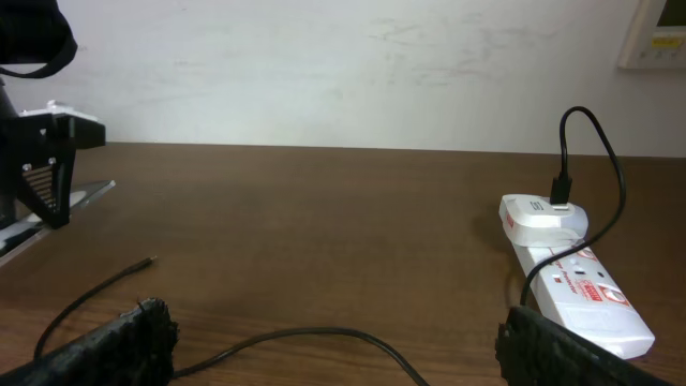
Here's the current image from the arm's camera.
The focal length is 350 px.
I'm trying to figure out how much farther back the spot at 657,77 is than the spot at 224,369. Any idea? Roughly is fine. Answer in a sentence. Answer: The depth of the spot at 657,77 exceeds that of the spot at 224,369 by 25 cm.
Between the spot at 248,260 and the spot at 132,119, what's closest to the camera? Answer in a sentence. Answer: Comparing how far the spot at 248,260 and the spot at 132,119 are from the camera, the nearer is the spot at 248,260.
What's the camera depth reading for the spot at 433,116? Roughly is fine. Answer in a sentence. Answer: In camera coordinates, the spot at 433,116 has a depth of 59 cm.
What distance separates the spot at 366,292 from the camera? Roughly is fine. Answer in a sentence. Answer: Along the camera's viewing axis, the spot at 366,292 is 33 cm out.
